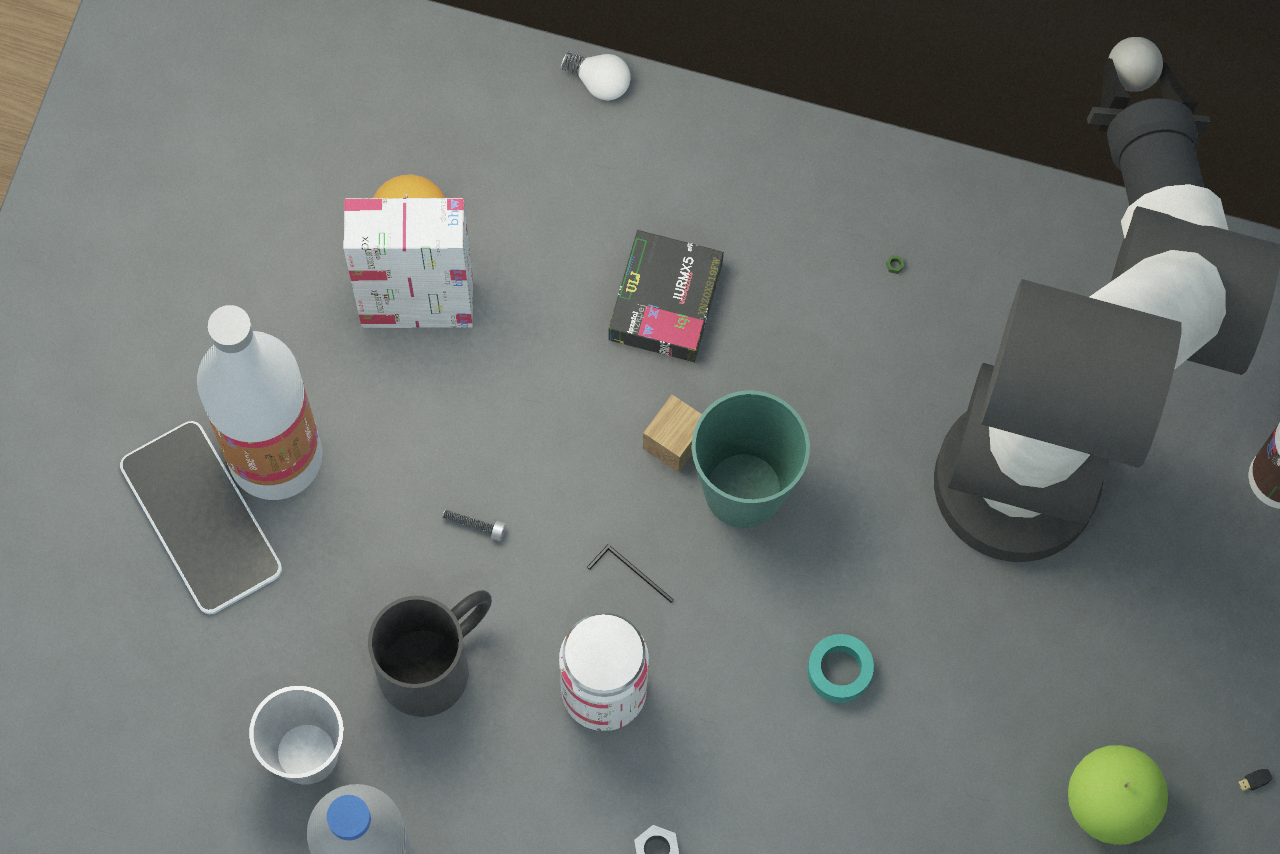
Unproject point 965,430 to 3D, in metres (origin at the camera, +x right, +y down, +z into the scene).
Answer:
(0.246, 0.003, 2.182)

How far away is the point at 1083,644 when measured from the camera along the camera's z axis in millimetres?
2276

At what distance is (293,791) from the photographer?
2231mm

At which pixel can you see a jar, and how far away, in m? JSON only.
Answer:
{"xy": [603, 671], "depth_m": 2.135}

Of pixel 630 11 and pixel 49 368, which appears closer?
pixel 49 368

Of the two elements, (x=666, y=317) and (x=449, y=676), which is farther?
(x=666, y=317)

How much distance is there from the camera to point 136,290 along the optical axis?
7.740 feet

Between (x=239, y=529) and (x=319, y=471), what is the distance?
80 mm

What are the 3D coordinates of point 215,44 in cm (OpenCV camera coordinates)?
(-35.8, -32.2, 242.9)

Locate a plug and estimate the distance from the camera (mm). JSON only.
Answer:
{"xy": [1255, 780], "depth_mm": 2238}

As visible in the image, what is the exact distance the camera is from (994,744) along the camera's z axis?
2250mm

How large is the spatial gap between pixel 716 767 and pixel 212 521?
1.459 ft

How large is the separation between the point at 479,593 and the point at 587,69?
1.550 ft

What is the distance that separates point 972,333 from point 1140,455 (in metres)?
0.481

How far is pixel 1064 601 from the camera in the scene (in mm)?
2287

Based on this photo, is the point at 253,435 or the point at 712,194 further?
the point at 712,194

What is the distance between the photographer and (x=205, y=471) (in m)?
2.303

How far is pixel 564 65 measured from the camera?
2405mm

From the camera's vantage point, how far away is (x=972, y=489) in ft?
7.222
